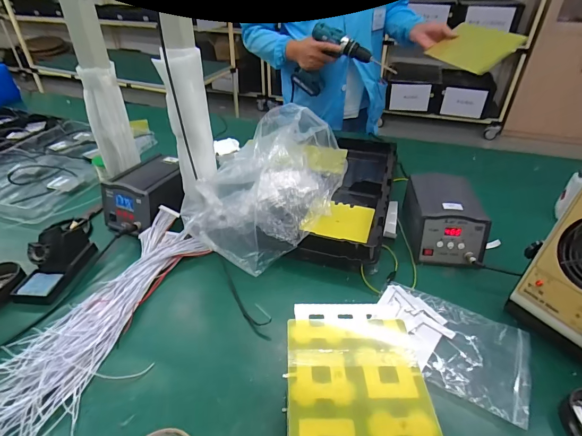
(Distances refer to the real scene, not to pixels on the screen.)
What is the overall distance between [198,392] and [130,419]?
3.50 inches

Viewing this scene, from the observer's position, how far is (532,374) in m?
0.500

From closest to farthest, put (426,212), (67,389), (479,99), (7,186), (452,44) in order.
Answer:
1. (67,389)
2. (426,212)
3. (7,186)
4. (452,44)
5. (479,99)

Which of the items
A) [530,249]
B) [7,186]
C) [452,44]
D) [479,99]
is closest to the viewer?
[530,249]

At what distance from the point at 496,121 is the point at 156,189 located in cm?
242.3

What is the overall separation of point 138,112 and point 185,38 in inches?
36.09

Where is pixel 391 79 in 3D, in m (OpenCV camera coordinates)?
(0.689, -0.952, 2.456)

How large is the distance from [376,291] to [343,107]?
2.391 feet

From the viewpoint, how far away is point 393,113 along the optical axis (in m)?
2.599

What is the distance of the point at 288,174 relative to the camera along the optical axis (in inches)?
27.26

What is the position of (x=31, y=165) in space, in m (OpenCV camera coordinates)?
(-0.719, -0.145, 0.989)

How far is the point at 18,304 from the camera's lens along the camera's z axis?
2.025 feet

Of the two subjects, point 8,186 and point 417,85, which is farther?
point 417,85

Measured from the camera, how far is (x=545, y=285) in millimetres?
521

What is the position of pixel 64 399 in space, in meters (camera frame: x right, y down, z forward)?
(-0.300, 0.241, 0.474)

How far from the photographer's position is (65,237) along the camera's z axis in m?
0.647

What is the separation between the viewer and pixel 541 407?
470mm

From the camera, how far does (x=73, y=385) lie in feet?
1.594

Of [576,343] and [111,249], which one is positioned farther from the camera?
[111,249]

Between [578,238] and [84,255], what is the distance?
0.818 meters

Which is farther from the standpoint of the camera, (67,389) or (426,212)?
(426,212)

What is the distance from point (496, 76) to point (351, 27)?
1852 mm

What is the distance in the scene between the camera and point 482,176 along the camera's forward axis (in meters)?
0.962
